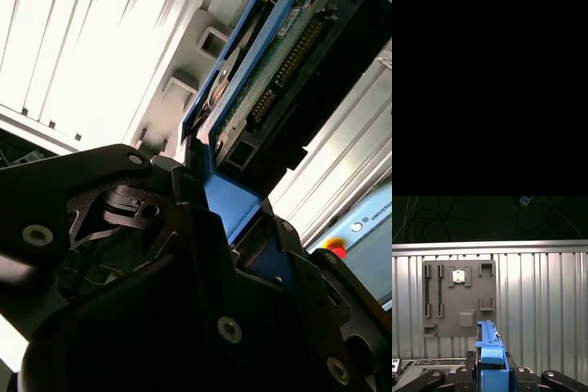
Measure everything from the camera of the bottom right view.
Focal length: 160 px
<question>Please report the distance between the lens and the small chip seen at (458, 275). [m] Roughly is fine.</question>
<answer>0.44</answer>
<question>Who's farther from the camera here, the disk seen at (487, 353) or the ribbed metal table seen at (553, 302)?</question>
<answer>ribbed metal table</answer>
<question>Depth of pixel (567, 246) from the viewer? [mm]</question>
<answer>487</answer>
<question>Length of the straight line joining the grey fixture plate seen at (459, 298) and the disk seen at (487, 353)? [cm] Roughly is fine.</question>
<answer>35</answer>
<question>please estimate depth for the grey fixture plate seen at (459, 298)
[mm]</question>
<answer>455</answer>
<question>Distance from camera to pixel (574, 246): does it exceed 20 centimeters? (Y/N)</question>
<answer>Y</answer>
